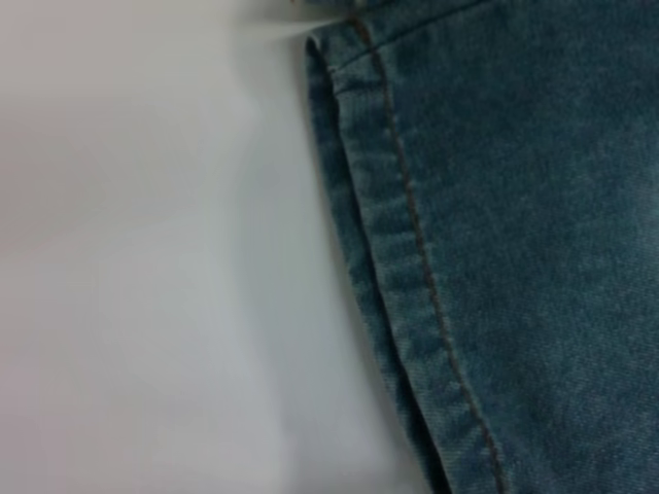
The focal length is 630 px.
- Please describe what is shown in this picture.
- The picture shows a close view of the stitched edge of a blue denim garment lying on a plain, pale surface.
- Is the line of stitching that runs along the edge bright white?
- No, it is brown.
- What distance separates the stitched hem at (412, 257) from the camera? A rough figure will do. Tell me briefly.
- The camera sees the stitched hem at (412, 257) at a depth of 189 millimeters.
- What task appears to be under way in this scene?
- The task appears to involve handling a denim garment, possibly to fold it, although no action is visible.
